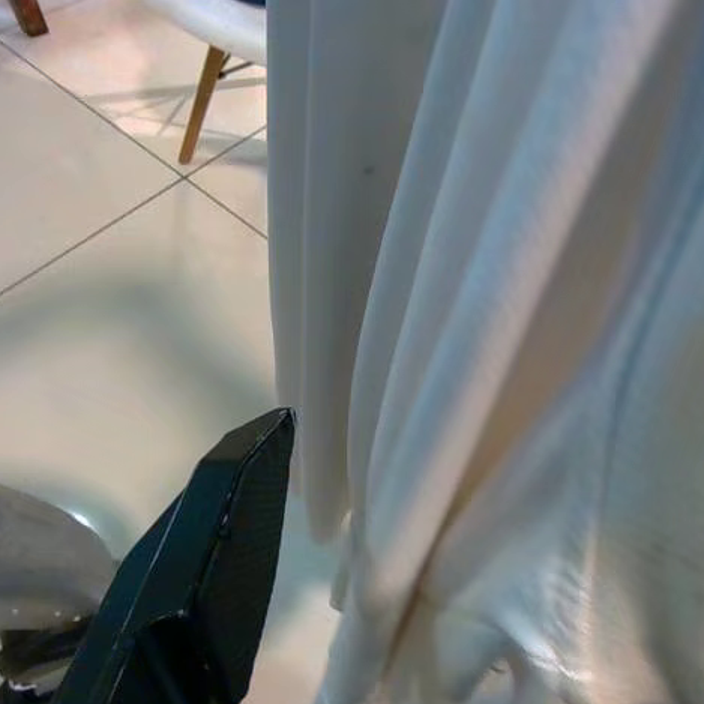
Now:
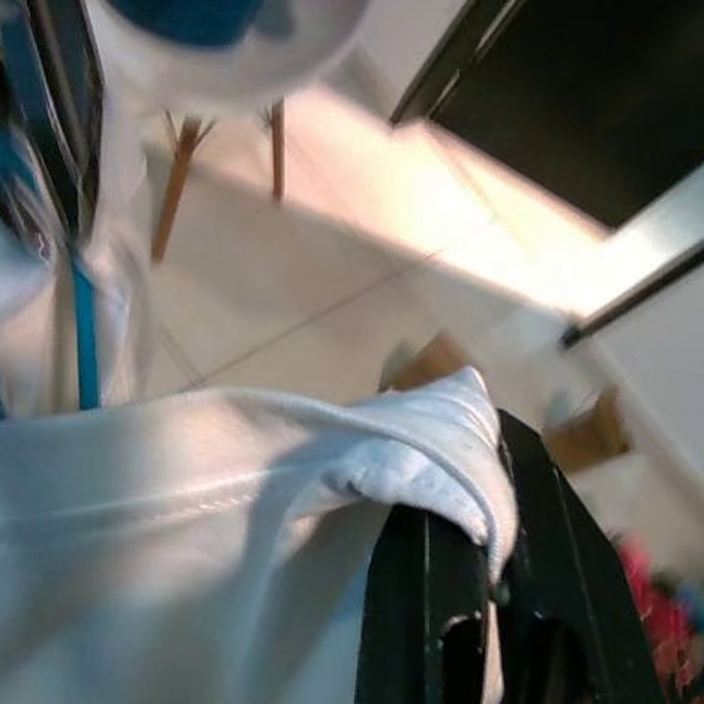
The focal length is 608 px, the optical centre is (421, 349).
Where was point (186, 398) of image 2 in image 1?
moved
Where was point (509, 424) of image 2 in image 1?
on the gripper
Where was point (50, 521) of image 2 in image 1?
moved
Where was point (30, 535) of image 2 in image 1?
moved
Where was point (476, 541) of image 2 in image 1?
moved
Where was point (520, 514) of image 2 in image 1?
on the gripper
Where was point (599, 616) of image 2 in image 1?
on the gripper
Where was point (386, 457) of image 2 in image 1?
moved
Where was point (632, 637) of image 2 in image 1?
on the gripper
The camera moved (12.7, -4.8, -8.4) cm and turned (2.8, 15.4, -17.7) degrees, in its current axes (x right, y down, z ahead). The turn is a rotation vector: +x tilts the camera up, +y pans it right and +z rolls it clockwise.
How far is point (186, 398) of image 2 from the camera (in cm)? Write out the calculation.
In image 1: it moved, so can't triangulate
Estimated depth ≈ 8.6 cm
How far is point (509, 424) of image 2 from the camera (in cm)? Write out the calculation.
In image 1: it moves with the camera, so can't triangulate
Estimated depth ≈ 9.0 cm
